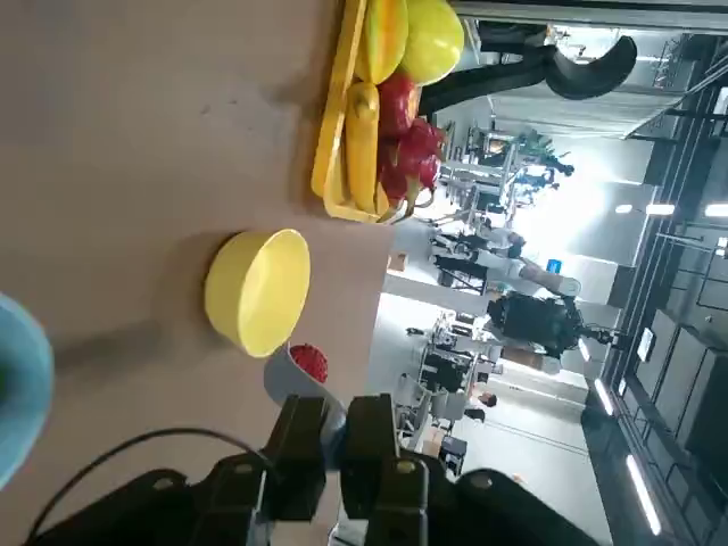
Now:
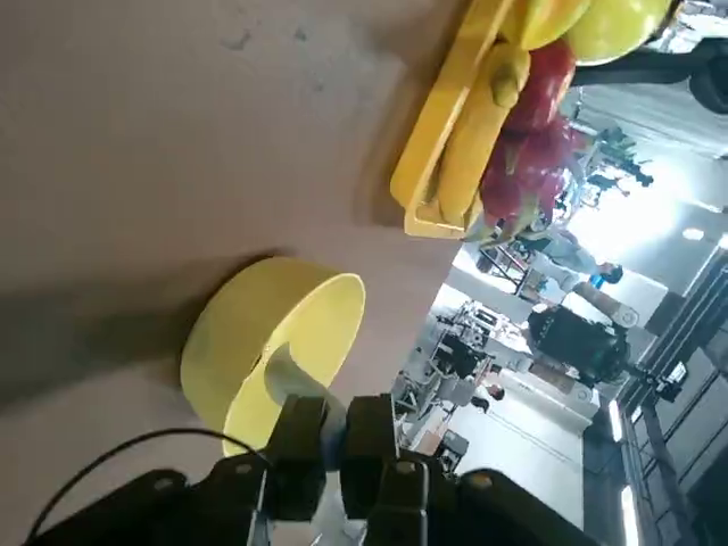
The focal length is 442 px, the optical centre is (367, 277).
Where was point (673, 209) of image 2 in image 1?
[600, 191]
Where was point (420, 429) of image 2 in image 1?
[418, 439]
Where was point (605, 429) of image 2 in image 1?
[599, 408]
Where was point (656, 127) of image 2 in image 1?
[565, 123]
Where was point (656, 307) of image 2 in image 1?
[612, 283]
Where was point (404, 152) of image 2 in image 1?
[315, 162]
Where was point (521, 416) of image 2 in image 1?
[518, 418]
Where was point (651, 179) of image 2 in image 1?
[571, 168]
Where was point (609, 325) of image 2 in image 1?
[558, 298]
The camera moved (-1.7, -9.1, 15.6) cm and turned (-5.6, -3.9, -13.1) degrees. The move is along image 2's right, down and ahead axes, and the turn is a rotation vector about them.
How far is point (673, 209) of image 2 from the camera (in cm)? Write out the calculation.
Match in image 1: (600, 191)
Lens distortion: small
With the camera's turn undone = (600, 191) rotated by (5.6, 3.9, 13.1) degrees = (664, 204)
Disparity in x = 664 - 673 = -9 px, too small to triangulate
Depth by eye: about 534.4 cm
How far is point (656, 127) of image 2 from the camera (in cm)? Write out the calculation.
Match in image 1: (565, 123)
Lens distortion: small
With the camera's turn undone = (565, 123) rotated by (5.6, 3.9, 13.1) degrees = (648, 123)
Disparity in x = 648 - 656 = -8 px, too small to triangulate
Depth by eye: about 523.2 cm
